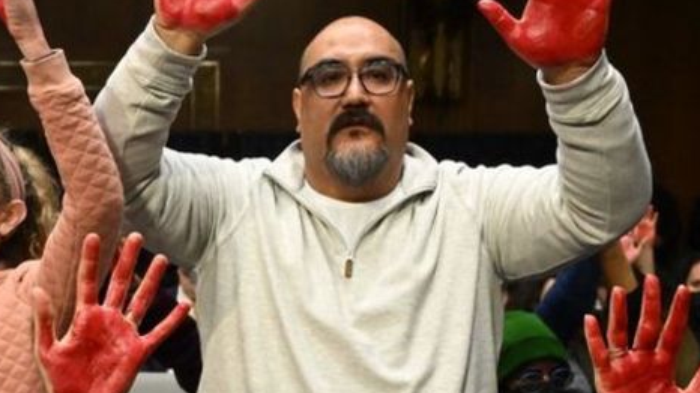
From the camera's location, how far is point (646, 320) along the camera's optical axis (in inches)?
56.1

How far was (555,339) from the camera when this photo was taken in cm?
266

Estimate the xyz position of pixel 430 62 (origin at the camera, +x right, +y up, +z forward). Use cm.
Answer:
(53, 89, 838)

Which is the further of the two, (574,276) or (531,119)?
(531,119)

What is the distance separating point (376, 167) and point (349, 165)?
0.04 m

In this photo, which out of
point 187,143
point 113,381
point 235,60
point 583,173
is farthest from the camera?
point 235,60

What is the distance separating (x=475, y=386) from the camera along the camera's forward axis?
1748 mm

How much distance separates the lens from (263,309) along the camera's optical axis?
1.75 metres

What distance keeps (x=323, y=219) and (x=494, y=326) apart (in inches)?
11.8

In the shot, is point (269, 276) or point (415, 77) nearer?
point (269, 276)

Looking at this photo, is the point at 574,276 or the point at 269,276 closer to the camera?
the point at 269,276

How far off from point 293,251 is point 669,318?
55 cm

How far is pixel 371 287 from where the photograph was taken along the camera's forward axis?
175 cm

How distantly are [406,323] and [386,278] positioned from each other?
0.07 metres

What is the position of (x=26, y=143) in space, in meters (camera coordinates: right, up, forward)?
(-0.57, 0.09, 2.16)

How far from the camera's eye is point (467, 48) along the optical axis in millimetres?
8551

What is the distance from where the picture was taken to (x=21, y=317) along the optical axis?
5.63ft

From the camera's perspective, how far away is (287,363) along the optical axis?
1.73 meters

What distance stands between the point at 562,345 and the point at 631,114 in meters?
1.23

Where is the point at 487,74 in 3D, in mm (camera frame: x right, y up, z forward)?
(936, 837, 8681)

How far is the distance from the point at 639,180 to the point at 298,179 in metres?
0.49

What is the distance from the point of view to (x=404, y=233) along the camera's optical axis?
1783 millimetres

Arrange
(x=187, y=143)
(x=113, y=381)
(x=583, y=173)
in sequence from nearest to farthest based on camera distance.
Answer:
1. (x=113, y=381)
2. (x=583, y=173)
3. (x=187, y=143)
